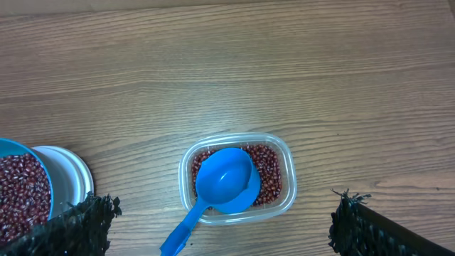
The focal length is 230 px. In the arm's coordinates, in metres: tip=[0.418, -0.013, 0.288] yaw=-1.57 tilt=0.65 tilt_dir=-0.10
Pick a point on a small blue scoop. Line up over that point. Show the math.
Small blue scoop: at (228, 180)
Going straight down, the gripper lands at: (214, 188)
Error right in the image ≈ 0.017 m
Error up in the image ≈ 0.010 m
Image right, in the arm's axes = (cos(yaw), sin(yaw)) = (cos(-1.57), sin(-1.57)) = (0.001, -1.000)
Image up, in the arm's axes = (-sin(yaw), cos(yaw)) = (1.000, 0.001)
Move = error right * image right + error up * image up = 0.017 * (0.001, -1.000) + 0.010 * (1.000, 0.001) = (0.010, -0.017) m
Goal = tip + move = (0.418, -0.013) + (0.010, -0.017) = (0.428, -0.030) m
Length of the move = sqrt(0.010^2 + (-0.017)^2) = 0.01972 m
Already lined up (within 0.02 m)? 0.01972 < 0.02, so yes
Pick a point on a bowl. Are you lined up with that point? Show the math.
Bowl: at (257, 213)
Going straight down, the gripper lands at: (214, 188)
Error right in the image ≈ 0.057 m
Error up in the image ≈ -0.034 m
Image right, in the arm's axes = (cos(yaw), sin(yaw)) = (cos(-1.57), sin(-1.57)) = (0.001, -1.000)
Image up, in the arm's axes = (-sin(yaw), cos(yaw)) = (1.000, 0.001)
Move = error right * image right + error up * image up = 0.057 * (0.001, -1.000) + (-0.034) * (1.000, 0.001) = (-0.034, -0.057) m
Goal = tip + move = (0.418, -0.013) + (-0.034, -0.057) = (0.384, -0.070) m
Length of the move = sqrt((-0.034)^2 + (-0.057)^2) = 0.066 m
Lined up (within 0.02 m)? 0.066 >= 0.02, so no
